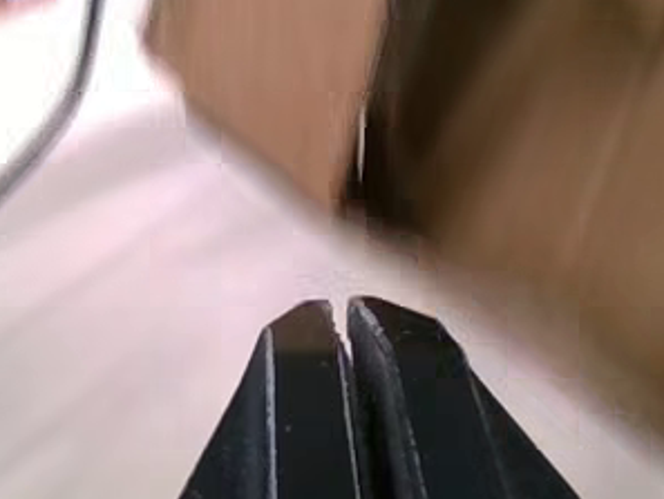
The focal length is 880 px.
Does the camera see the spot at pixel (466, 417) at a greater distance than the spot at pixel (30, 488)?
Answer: no
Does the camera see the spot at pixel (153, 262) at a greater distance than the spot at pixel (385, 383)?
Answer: yes
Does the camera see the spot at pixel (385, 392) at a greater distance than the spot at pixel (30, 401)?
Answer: no
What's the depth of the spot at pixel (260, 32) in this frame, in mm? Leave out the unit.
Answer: 161
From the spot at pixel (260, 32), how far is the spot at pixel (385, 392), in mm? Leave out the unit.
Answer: 102
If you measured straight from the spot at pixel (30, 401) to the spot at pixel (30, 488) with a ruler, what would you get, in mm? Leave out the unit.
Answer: 43
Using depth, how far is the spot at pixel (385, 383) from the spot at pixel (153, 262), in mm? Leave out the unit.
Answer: 326
